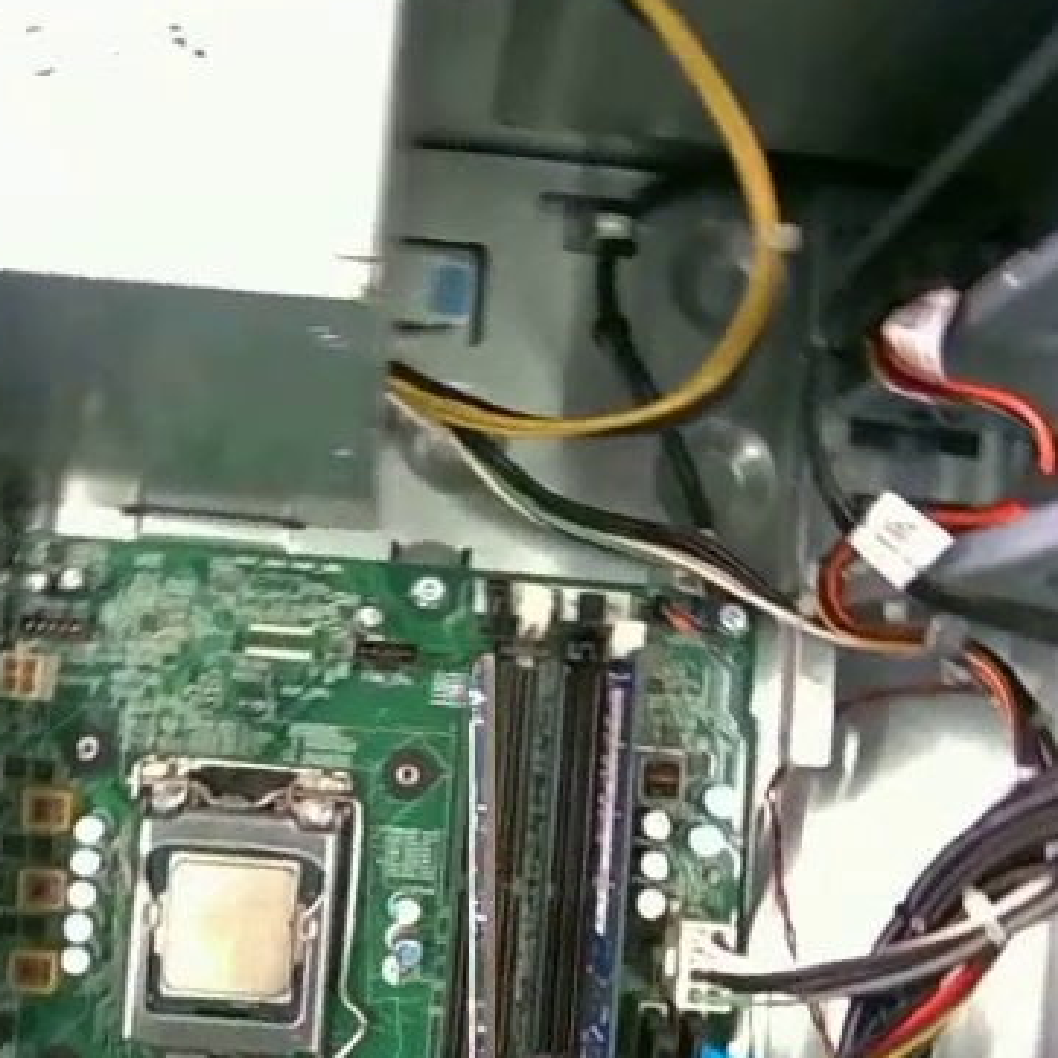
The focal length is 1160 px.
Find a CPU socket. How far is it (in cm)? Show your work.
Location: (252, 849)
Opposite edges: (136, 915), (337, 922)
Apparent span = sqrt((337 - 136)**2 + (922 - 915)**2) = 201 px
True span ~ 4.5 cm
Distance from the camera = focal length * true span / apparent span = 1160 * 4.5 / 201 = 26.0 cm
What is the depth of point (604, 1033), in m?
0.25
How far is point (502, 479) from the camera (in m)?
0.27
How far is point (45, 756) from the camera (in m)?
0.27
